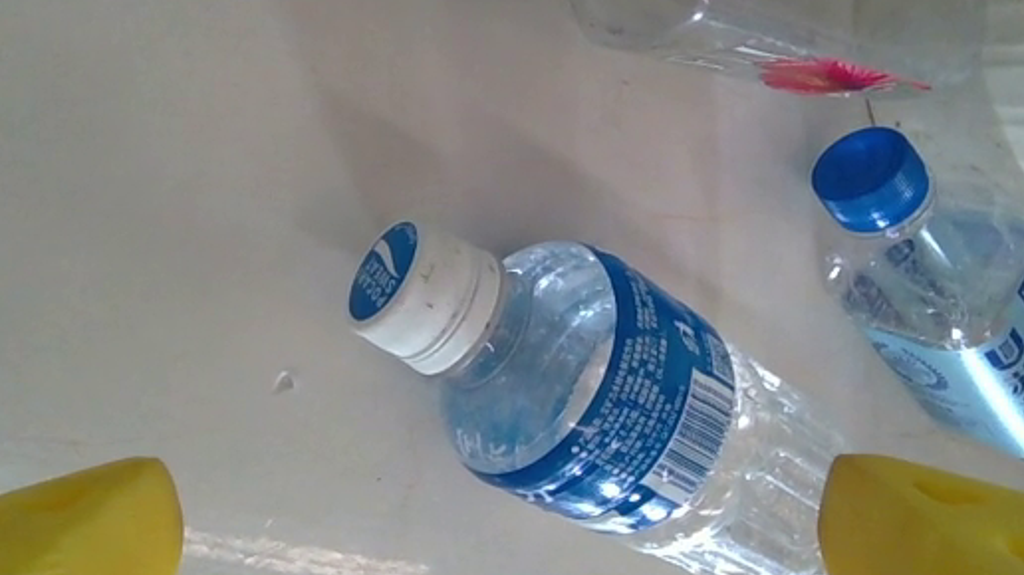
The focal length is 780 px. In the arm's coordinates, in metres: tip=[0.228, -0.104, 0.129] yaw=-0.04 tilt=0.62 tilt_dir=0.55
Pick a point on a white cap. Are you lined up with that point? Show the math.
White cap: at (425, 298)
Spot straight below the gripper: (262, 306)
Error right in the image ≈ 0.023 m
Error up in the image ≈ 0.008 m
Image right, in the arm's axes = (cos(yaw), sin(yaw)) = (cos(-0.04), sin(-0.04)) = (0.999, -0.040)
Image up, in the arm's axes = (-sin(yaw), cos(yaw)) = (0.040, 0.999)
Move = error right · image right + error up · image up = 0.023 · (0.999, -0.040) + 0.008 · (0.040, 0.999) = (0.023, 0.007) m
New position = tip + move = (0.228, -0.104) + (0.023, 0.007) = (0.251, -0.097) m
Distance to move = √(0.023² + 0.007²) = 0.024 m
Lined up (within 0.02 m)? 0.024 ≥ 0.02, so no
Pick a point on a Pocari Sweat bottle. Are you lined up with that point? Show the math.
Pocari Sweat bottle: at (596, 401)
Spot straight below the gripper: (262, 306)
Error right in the image ≈ 0.054 m
Error up in the image ≈ -0.016 m
Image right, in the arm's axes = (cos(yaw), sin(yaw)) = (cos(-0.04), sin(-0.04)) = (0.999, -0.040)
Image up, in the arm's axes = (-sin(yaw), cos(yaw)) = (0.040, 0.999)
Move = error right · image right + error up · image up = 0.054 · (0.999, -0.040) + (-0.016) · (0.040, 0.999) = (0.053, -0.018) m
New position = tip + move = (0.228, -0.104) + (0.053, -0.018) = (0.281, -0.122) m
Distance to move = √(0.053² + (-0.018)²) = 0.056 m
Lined up (within 0.02 m)? 0.056 ≥ 0.02, so no
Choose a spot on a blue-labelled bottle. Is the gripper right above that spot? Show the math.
Blue-labelled bottle: at (941, 266)
Spot straight below the gripper: (262, 306)
Error right in the image ≈ 0.205 m
Error up in the image ≈ -0.006 m, ignoring height (the point only appears above the landing spot because of the viewpoint)
Image right, in the arm's axes = (cos(yaw), sin(yaw)) = (cos(-0.04), sin(-0.04)) = (0.999, -0.040)
Image up, in the arm's axes = (-sin(yaw), cos(yaw)) = (0.040, 0.999)
Move = error right · image right + error up · image up = 0.205 · (0.999, -0.040) + (-0.006) · (0.040, 0.999) = (0.205, -0.014) m
New position = tip + move = (0.228, -0.104) + (0.205, -0.014) = (0.433, -0.118) m
Distance to move = √(0.205² + (-0.014)²) = 0.205 m
Lined up (within 0.02 m)? 0.205 ≥ 0.02, so no
